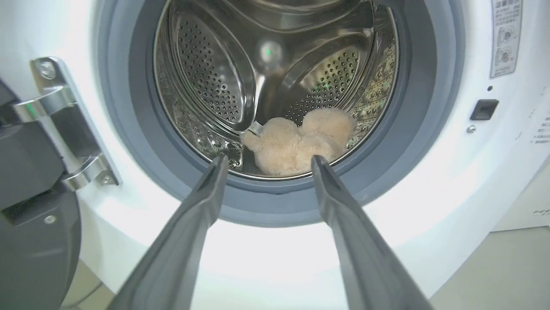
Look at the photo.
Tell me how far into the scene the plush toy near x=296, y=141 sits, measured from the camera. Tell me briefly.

It's 455 mm away.

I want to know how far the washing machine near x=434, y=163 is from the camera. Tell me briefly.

Its depth is about 246 mm.

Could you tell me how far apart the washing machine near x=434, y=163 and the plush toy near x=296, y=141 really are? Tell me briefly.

It's about 254 mm.

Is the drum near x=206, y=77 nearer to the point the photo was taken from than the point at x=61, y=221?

nope

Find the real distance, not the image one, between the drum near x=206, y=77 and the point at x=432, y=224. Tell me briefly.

Close to 559 mm.

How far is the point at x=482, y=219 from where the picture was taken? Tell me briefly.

It's about 274 mm away.

